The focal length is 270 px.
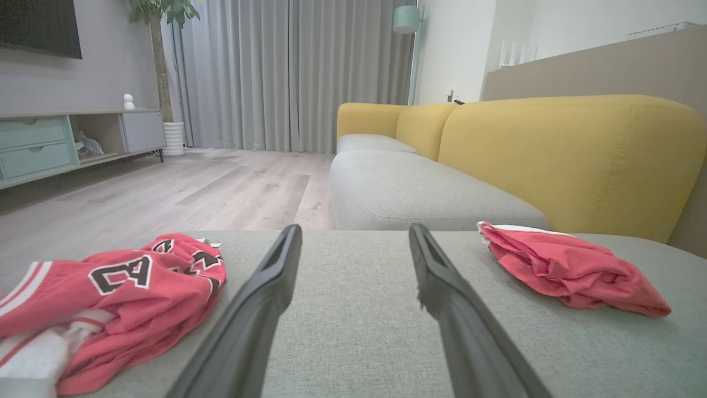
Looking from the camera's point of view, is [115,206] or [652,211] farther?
[115,206]

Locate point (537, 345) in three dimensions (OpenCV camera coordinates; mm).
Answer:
(175, 128, 250)

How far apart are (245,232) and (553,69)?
1.51 m

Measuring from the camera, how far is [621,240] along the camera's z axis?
0.55 m

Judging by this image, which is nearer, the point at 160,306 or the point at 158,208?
the point at 160,306

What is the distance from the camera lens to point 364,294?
305 millimetres

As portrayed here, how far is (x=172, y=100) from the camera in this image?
3.33 metres

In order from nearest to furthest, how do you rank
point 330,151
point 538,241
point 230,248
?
point 538,241 < point 230,248 < point 330,151

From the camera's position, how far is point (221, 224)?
53.89 inches

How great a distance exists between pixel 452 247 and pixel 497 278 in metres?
0.09

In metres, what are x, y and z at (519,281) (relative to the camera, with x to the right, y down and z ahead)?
(0.213, 0.090, 0.342)

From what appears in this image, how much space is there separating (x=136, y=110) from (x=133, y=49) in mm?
931

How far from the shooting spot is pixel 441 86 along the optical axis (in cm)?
250.7

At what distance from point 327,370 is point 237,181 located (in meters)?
2.17

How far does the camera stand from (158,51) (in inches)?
102.49

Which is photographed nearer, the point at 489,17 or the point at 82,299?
the point at 82,299

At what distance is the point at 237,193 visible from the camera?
6.075ft

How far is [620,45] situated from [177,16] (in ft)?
10.80

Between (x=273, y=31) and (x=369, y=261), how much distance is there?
376.5 cm

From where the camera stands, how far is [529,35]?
170.0 centimetres

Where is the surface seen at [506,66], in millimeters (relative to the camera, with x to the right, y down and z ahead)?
(981, -925, 1691)

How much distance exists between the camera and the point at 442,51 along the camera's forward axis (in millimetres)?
2488

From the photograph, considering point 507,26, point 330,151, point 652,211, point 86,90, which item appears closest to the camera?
point 652,211
